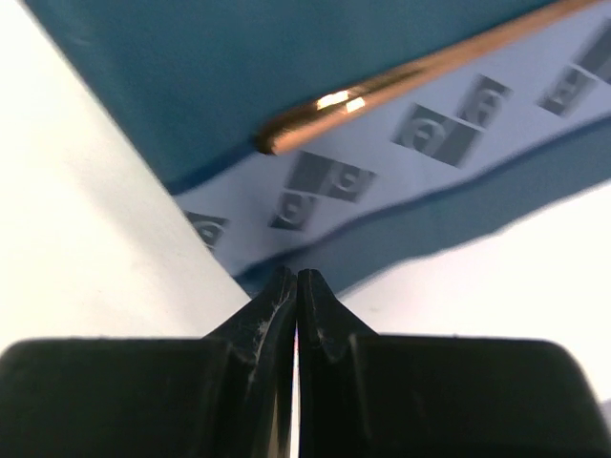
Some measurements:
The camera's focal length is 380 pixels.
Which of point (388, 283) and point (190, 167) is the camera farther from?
point (388, 283)
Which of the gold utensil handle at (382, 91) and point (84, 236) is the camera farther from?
point (84, 236)
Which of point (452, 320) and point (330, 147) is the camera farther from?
point (452, 320)
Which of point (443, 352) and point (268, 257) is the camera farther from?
point (268, 257)
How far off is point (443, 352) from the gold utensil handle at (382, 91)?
102 mm
